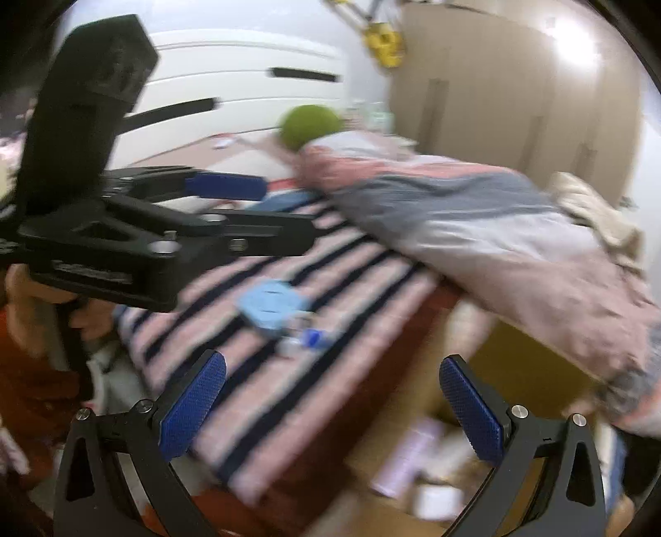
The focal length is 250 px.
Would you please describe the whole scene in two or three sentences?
This is a blurry view of a bedroom, with a striped sheet and a rumpled pink, grey and white cover on a bed with a white headboard. Open gripper jaws with blue pads are at the bottom, near an open cardboard box with items inside, and a hand holds another black gripper device on the left. A large beige wardrobe stands in the background, and a round green object sits near the headboard.

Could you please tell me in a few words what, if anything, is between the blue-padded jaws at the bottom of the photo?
Nothing; the jaws are open.

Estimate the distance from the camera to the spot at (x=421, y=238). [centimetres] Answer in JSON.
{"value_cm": 46.7}

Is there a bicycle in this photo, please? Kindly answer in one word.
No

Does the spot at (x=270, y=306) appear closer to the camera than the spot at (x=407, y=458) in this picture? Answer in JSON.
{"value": false}

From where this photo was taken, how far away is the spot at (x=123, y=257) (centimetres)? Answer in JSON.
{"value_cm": 6.5}

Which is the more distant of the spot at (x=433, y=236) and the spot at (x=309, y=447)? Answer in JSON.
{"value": "spot at (x=433, y=236)"}

